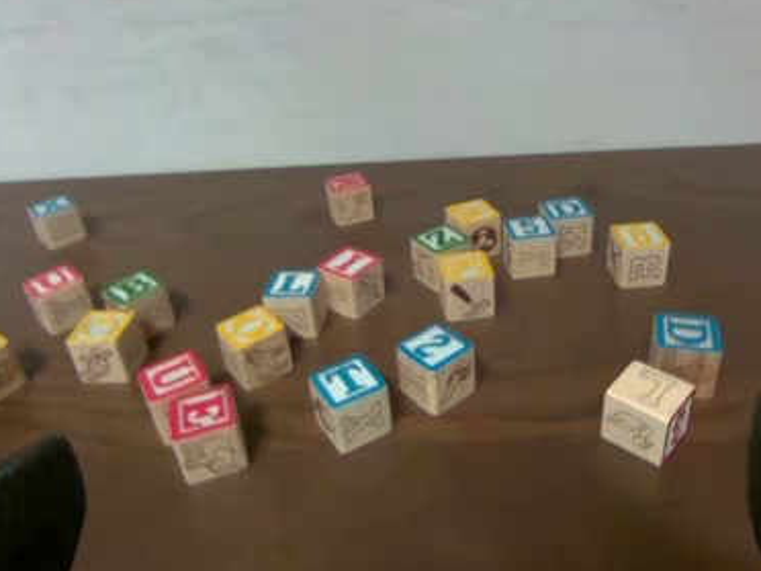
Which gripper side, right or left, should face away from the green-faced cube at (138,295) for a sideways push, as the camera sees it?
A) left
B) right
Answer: B) right
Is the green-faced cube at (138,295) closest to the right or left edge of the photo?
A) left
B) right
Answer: A) left
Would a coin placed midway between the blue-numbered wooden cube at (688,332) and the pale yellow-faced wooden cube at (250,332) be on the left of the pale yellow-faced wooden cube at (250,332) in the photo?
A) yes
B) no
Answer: B) no
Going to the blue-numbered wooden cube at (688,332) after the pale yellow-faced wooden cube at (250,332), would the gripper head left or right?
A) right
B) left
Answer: A) right
